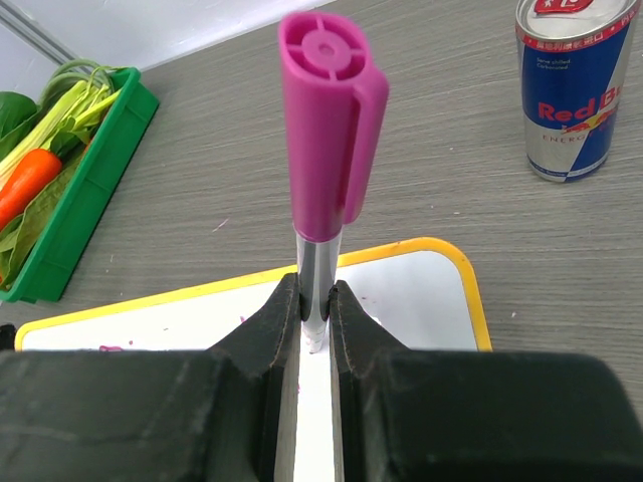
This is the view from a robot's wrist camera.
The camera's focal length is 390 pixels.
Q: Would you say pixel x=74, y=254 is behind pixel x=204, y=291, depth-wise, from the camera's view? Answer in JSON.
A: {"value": true}
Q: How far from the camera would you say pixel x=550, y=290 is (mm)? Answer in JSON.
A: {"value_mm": 267}
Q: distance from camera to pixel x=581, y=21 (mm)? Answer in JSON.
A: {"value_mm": 186}
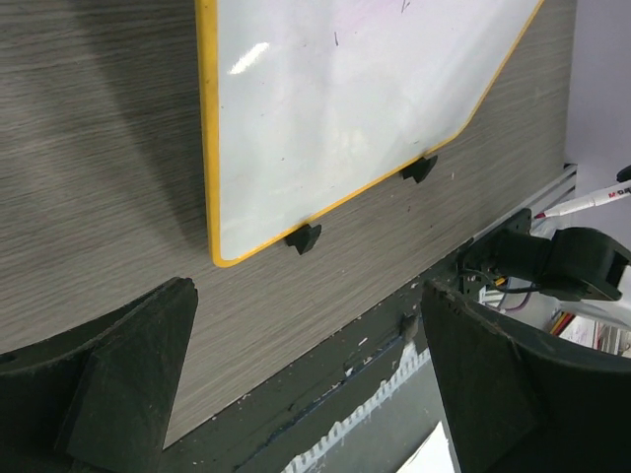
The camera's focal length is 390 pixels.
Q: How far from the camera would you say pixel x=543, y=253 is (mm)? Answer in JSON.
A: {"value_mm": 491}
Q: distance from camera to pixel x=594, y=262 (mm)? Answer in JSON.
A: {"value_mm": 443}
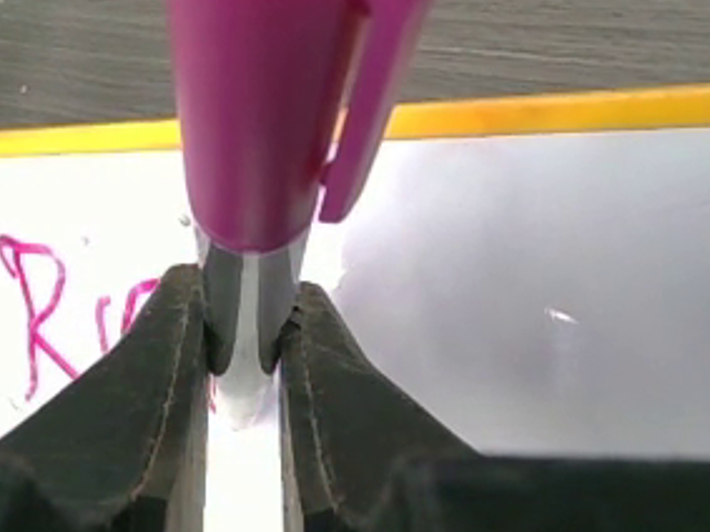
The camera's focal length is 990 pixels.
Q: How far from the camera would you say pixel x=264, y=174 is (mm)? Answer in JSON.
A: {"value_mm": 70}
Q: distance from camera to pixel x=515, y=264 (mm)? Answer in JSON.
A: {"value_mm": 161}
